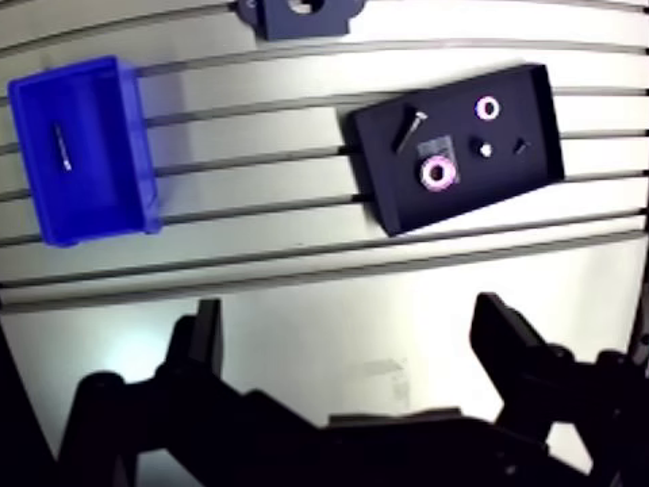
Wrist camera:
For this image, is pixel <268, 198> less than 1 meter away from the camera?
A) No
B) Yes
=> B)
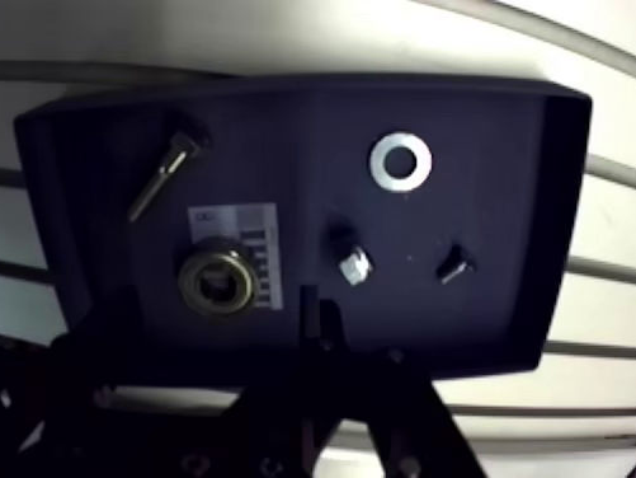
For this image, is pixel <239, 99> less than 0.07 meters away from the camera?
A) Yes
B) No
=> B)
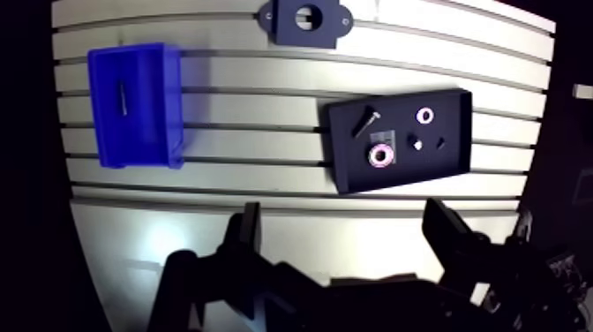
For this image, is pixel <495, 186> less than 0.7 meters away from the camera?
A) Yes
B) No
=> A)
